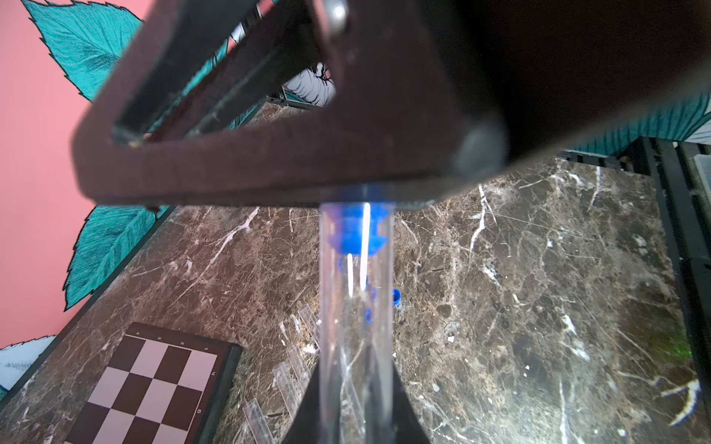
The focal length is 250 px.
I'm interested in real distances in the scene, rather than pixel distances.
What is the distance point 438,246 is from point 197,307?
1.131 ft

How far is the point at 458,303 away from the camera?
312 mm

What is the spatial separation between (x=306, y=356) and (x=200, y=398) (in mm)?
113

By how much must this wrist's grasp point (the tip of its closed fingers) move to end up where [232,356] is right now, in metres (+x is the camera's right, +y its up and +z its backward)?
(-0.136, -0.104, -0.194)

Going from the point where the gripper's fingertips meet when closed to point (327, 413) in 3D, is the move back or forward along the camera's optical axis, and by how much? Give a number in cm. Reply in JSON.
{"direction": "back", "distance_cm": 3.3}

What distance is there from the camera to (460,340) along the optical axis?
0.291 meters

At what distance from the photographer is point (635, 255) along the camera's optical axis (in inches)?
12.56

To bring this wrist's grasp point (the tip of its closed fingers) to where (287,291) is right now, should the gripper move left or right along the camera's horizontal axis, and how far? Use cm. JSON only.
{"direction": "left", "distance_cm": 8.5}

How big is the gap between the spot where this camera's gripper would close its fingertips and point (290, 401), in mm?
240

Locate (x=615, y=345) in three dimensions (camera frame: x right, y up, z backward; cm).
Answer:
(29.2, -13.4, -27.2)

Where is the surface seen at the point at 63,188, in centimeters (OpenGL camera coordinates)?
(-39.0, 3.4, -33.8)

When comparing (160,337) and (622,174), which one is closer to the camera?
(160,337)

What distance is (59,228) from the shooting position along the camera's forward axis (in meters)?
0.343

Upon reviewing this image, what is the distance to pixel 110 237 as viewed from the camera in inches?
15.78

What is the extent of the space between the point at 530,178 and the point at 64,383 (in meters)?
0.696

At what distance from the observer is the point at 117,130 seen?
0.171 ft

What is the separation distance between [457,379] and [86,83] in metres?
0.583

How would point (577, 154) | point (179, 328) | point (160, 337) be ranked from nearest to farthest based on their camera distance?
point (160, 337) → point (179, 328) → point (577, 154)

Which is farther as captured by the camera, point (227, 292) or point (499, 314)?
point (227, 292)

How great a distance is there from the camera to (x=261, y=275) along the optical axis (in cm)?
36.0

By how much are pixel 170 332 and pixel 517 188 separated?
517 millimetres

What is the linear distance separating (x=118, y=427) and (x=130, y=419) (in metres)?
0.012

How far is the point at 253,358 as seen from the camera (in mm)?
303

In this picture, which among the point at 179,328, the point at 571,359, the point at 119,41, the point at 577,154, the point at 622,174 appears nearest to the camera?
the point at 571,359

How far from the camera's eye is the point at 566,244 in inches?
13.22

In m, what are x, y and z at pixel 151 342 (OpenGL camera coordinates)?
(-0.236, -0.142, -0.297)

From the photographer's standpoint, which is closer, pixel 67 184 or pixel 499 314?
pixel 499 314
